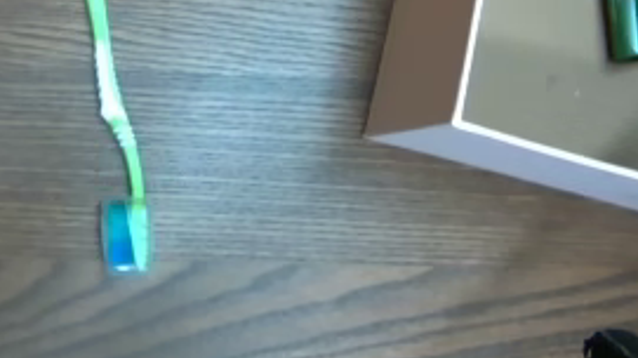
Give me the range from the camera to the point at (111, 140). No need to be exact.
Approximately 36 cm
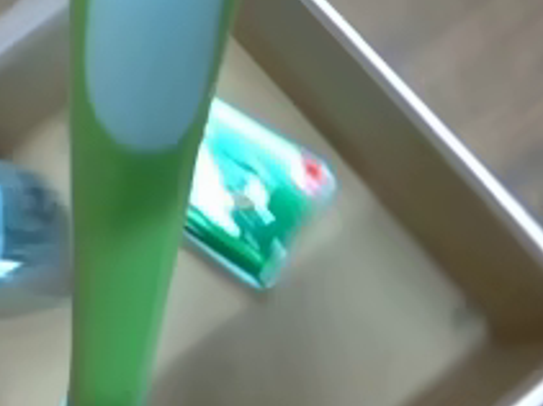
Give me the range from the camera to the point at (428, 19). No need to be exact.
Approximately 37 cm
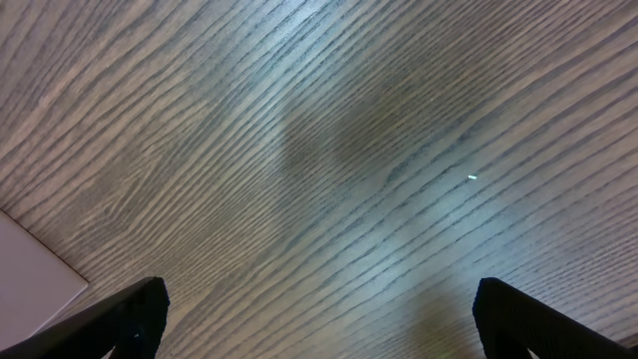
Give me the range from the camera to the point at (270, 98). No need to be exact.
Approximately 18 cm
